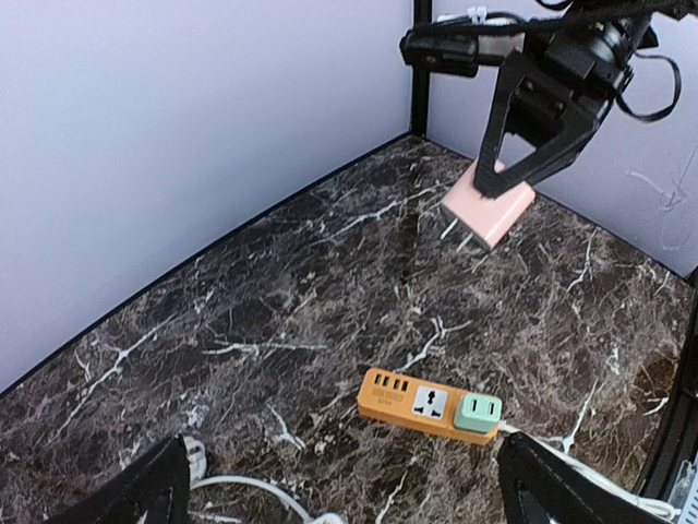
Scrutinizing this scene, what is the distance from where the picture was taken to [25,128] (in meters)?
0.332

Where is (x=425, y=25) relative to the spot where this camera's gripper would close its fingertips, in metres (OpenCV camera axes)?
(0.055, -0.214, 0.121)

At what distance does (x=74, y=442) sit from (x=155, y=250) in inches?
13.01

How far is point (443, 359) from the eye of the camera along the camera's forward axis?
0.446 metres

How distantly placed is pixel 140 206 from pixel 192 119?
155 mm

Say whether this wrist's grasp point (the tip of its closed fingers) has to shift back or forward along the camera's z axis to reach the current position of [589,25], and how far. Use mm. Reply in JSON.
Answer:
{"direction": "forward", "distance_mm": 75}

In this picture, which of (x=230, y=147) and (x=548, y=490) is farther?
(x=230, y=147)

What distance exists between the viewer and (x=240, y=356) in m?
0.468

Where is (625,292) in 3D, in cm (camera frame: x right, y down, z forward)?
(46.4, 4.7, 48.4)

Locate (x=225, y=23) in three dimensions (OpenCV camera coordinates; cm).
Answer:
(-16.8, -35.0, 45.3)

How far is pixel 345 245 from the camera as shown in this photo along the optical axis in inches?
23.56

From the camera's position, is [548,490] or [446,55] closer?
[548,490]

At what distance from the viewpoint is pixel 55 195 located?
1.327 ft

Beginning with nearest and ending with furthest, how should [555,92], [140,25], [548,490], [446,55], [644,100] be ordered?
[548,490] → [555,92] → [446,55] → [140,25] → [644,100]

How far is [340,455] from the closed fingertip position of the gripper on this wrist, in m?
0.322

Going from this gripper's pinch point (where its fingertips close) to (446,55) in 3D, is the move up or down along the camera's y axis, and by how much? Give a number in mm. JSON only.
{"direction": "up", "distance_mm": 193}

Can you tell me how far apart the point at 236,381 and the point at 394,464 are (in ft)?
0.714

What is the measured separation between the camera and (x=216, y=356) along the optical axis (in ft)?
1.544

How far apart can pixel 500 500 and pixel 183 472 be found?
369mm

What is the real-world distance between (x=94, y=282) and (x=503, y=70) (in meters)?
0.602

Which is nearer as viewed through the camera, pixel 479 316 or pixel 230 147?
pixel 479 316

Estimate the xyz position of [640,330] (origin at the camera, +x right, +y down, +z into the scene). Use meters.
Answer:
(0.454, 0.101, 0.432)

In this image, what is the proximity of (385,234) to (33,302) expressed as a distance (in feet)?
1.911

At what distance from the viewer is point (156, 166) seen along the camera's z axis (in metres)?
0.502

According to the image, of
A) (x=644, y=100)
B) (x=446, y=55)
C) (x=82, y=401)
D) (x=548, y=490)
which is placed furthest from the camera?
(x=644, y=100)

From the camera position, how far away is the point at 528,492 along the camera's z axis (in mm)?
75

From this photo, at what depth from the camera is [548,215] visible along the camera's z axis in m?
0.619
